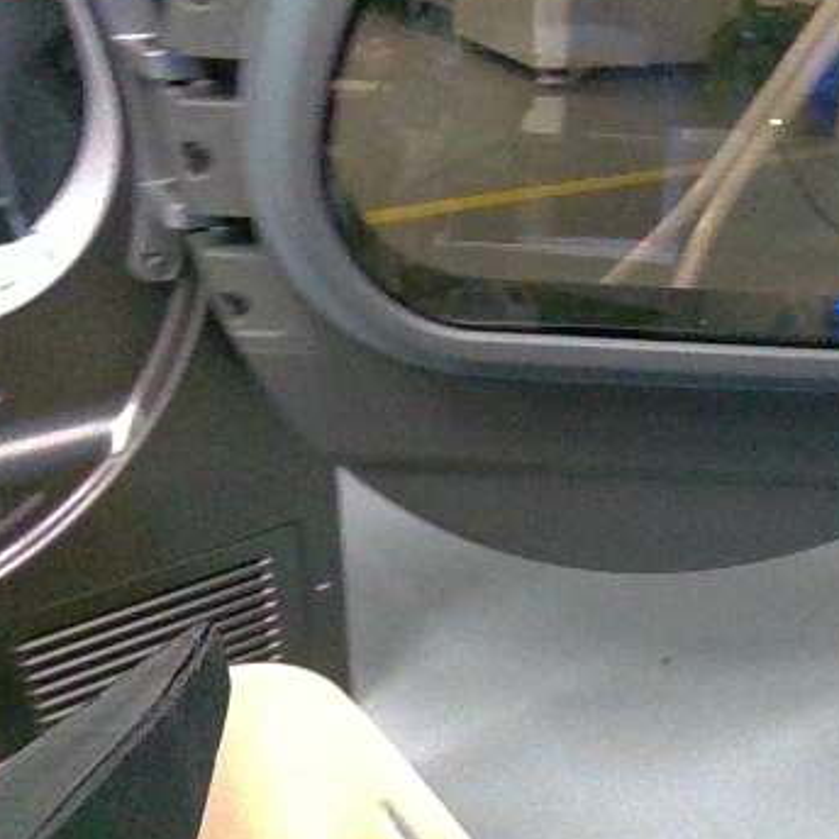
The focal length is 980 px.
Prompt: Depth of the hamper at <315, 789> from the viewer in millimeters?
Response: In this image, the depth of the hamper at <315, 789> is roughly 506 mm.

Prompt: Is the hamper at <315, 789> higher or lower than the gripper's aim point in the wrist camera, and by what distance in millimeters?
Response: In the eye-in-hand camera, the up/down gap between the gripper's aim and the hamper at <315, 789> is 323 mm down.

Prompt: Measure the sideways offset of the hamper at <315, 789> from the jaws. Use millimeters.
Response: I need to move sideways to line up with the hamper at <315, 789>, and the move is 117 mm left.

